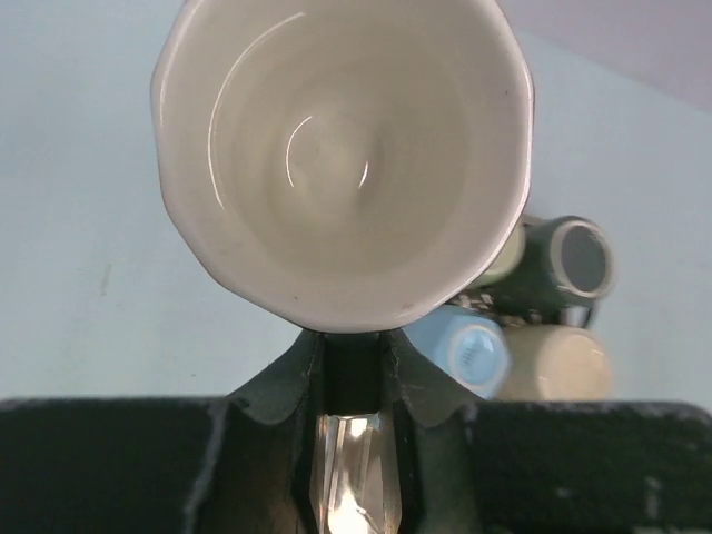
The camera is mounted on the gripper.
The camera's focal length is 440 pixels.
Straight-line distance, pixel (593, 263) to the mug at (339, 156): 34.8 centimetres.
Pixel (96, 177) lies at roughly 34.7 centimetres from the camera.
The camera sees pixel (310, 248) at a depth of 11.5 centimetres.
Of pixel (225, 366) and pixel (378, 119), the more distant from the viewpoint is pixel (225, 366).
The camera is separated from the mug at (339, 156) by 12.2 centimetres.
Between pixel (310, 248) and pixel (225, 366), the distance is 27.5 centimetres.
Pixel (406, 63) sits 10.7 centimetres from the camera.
